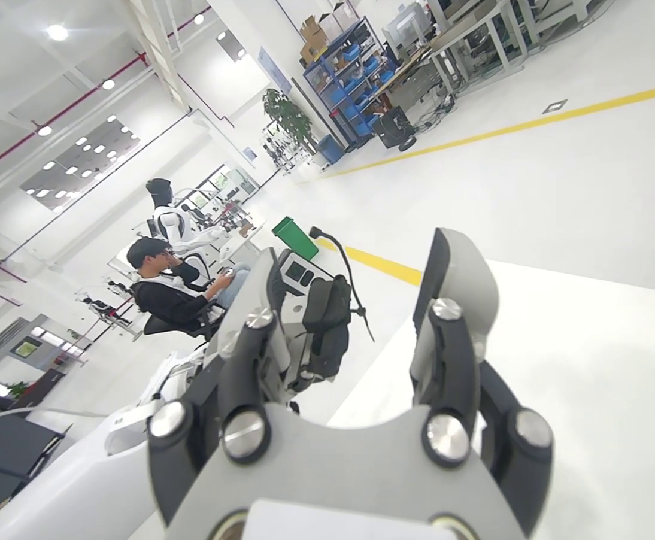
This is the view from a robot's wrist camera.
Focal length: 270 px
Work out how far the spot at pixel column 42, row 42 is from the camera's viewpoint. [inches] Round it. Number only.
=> 159
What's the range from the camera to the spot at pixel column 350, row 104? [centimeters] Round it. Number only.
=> 441
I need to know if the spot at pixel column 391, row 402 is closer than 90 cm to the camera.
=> Yes.
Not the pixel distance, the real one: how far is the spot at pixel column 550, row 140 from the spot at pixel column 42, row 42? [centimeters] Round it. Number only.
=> 677
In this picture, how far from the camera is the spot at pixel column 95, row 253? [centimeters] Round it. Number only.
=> 597
